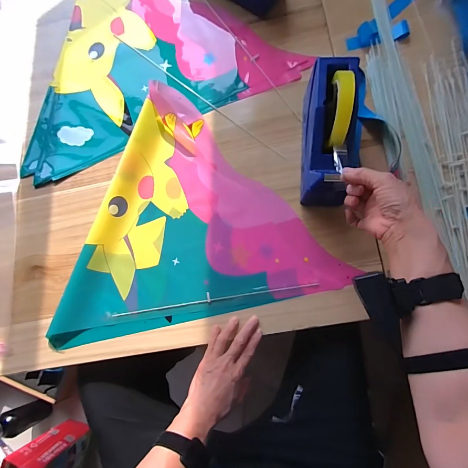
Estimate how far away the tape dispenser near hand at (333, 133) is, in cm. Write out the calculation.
Edges: (334, 57), (329, 207)
Actual size ≈ 23.4 cm
Size in the image = √((334 − 329)² + (207 − 57)²) = 150 px
Focal length ≈ 310 px
Depth = focal length × actual size ÷ size in the image = 310 × 23.4 ÷ 150 = 48.4 cm
